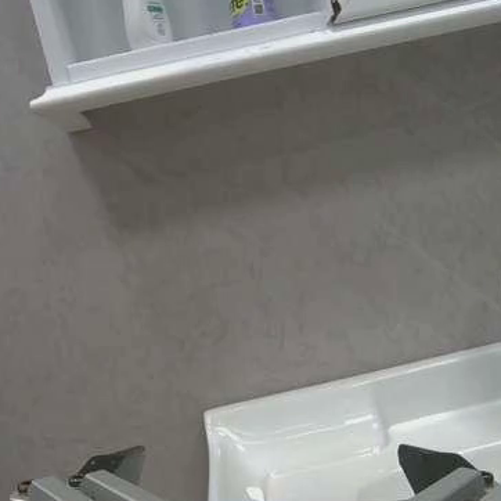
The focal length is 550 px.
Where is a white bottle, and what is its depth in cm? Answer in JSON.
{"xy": [148, 26], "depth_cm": 53.1}
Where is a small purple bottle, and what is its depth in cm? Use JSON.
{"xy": [252, 11], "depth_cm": 53.1}
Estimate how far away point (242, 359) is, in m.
0.69
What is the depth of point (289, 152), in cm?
64.3
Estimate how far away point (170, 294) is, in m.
0.67
